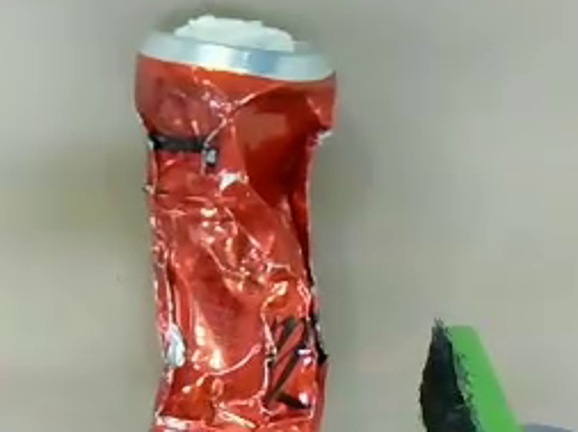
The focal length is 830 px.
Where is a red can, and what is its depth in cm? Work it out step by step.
Pixel: (236, 254)
Edge pixels: (151, 252), (309, 252)
Size in the image = 309 - 151 = 158 px
Physical size ~ 4.3 cm
Depth = focal length * physical size / size in the image = 830 * 4.3 / 158 = 22.6 cm
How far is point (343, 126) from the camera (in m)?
0.25
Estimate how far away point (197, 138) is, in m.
0.20
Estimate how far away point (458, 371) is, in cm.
12.0
